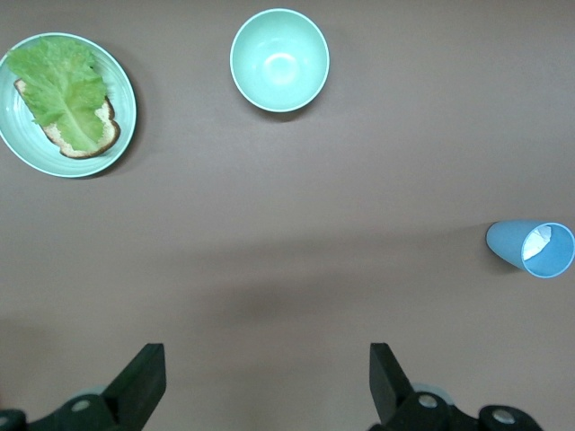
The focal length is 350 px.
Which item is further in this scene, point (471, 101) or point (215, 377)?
point (215, 377)

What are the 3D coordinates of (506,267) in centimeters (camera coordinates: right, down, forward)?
(36.6, 8.1, 58.5)

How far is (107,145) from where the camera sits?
0.509 metres

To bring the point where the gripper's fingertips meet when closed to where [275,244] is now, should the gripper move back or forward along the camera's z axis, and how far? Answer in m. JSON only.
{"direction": "forward", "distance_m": 0.396}

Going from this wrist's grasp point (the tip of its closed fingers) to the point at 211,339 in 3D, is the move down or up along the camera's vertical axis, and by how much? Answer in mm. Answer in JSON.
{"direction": "down", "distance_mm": 139}

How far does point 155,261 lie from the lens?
55.6 cm

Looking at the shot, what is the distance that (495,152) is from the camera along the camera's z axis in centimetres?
55.4

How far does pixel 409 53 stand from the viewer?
0.524 m

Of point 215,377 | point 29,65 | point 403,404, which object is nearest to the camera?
point 403,404

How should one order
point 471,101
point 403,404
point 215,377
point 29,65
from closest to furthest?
point 403,404, point 29,65, point 471,101, point 215,377

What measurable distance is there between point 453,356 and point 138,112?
0.656 meters

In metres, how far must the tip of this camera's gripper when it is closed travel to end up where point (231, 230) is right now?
0.400

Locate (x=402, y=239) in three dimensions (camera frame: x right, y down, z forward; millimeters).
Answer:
(183, 33, 569)

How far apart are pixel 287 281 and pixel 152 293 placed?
0.725ft

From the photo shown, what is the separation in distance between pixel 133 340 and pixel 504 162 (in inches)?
26.50

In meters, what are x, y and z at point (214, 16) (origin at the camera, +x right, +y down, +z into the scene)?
(-0.111, -0.296, 0.505)

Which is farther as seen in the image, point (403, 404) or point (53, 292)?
point (53, 292)

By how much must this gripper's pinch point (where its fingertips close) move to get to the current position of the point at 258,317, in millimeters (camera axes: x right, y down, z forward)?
(-43, 101, 414)

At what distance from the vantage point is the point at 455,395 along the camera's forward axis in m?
0.618

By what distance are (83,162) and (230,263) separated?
269mm

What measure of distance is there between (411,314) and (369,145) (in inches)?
11.58

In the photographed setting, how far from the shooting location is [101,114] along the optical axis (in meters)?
0.503

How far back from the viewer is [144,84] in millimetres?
515

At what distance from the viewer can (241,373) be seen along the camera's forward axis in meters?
0.592

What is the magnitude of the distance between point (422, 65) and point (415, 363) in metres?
0.492

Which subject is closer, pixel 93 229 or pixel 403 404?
pixel 403 404

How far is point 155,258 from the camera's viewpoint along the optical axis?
55.5 centimetres
